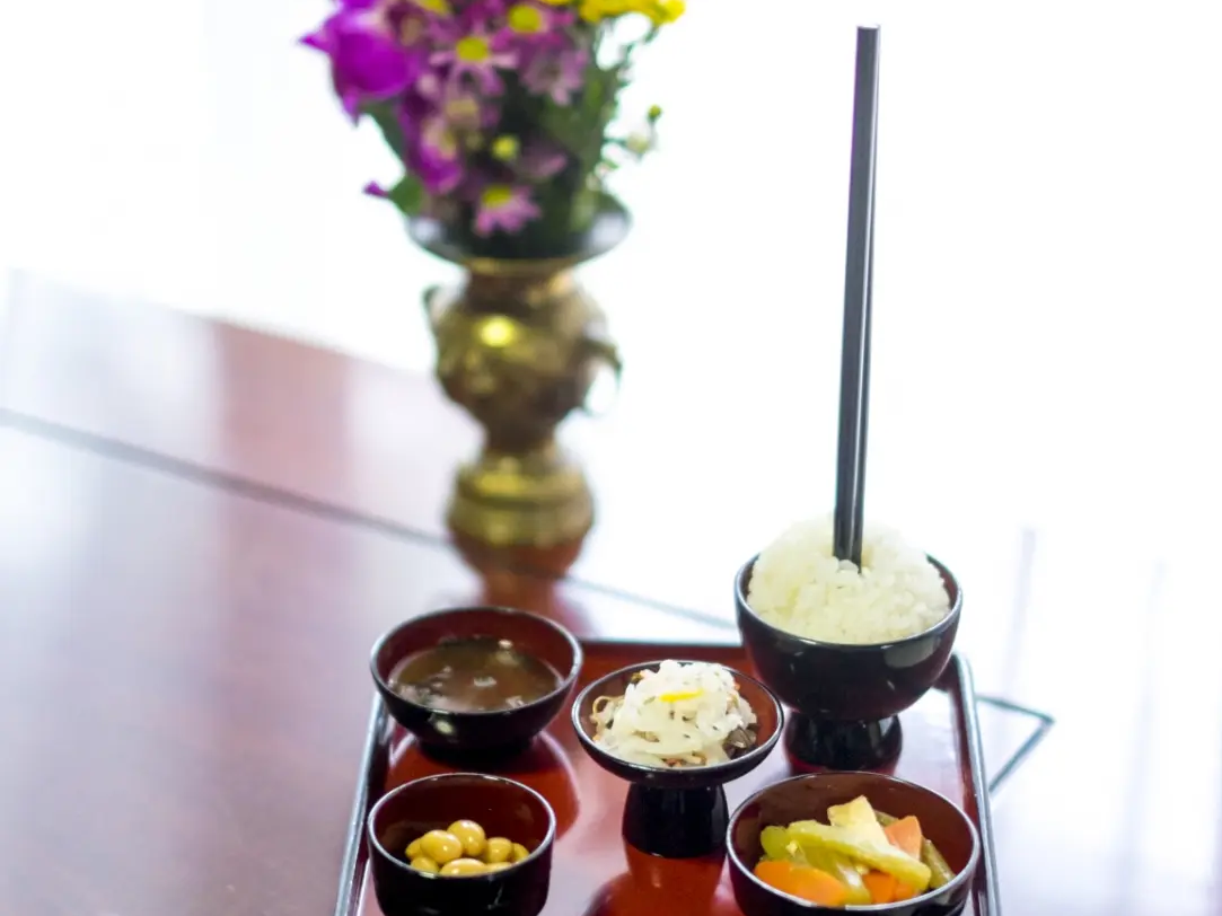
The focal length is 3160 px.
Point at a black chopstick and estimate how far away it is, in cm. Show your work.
Pixel: (858, 302)
Opposite edges: (845, 558), (869, 26)
Span in pixels = √((869 − 845)² + (558 − 26)²) = 533 px
Physical span ≈ 17.1 cm
Distance from the camera = focal length × physical span / span in pixels = 3160 × 17.1 / 533 = 101.4 cm
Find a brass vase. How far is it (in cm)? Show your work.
Pixel: (520, 381)
Opposite edges: (520, 260), (520, 544)
Span in pixels = 544 − 260 = 284 px
Physical span ≈ 11.6 cm
Distance from the camera = focal length × physical span / span in pixels = 3160 × 11.6 / 284 = 129.1 cm
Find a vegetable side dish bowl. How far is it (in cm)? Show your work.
Pixel: (849, 856)
Opposite edges: (729, 866), (977, 865)
Span in pixels = √((977 − 729)² + (866 − 865)²) = 248 px
Physical span ≈ 7.4 cm
Distance from the camera = focal length × physical span / span in pixels = 3160 × 7.4 / 248 = 94.3 cm
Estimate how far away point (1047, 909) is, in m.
1.06
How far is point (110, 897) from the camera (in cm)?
105.7
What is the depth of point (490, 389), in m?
1.28
